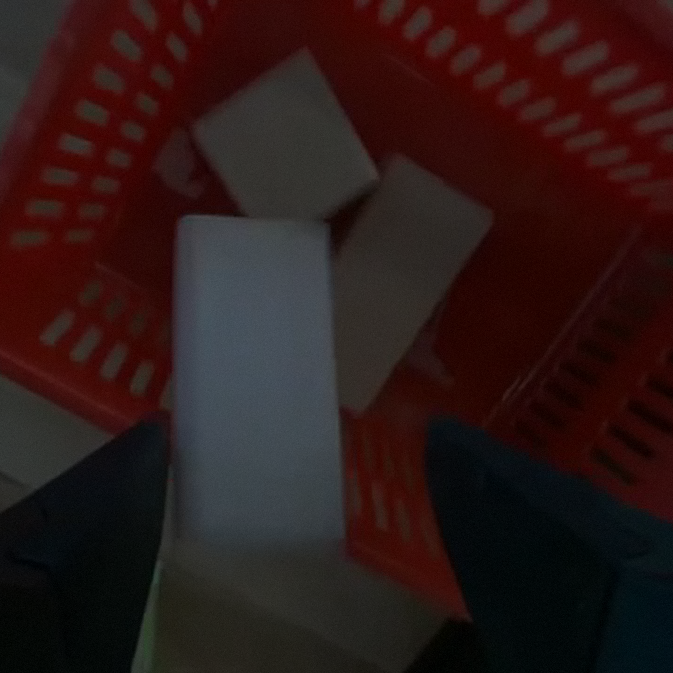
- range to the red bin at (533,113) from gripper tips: 9.9 cm
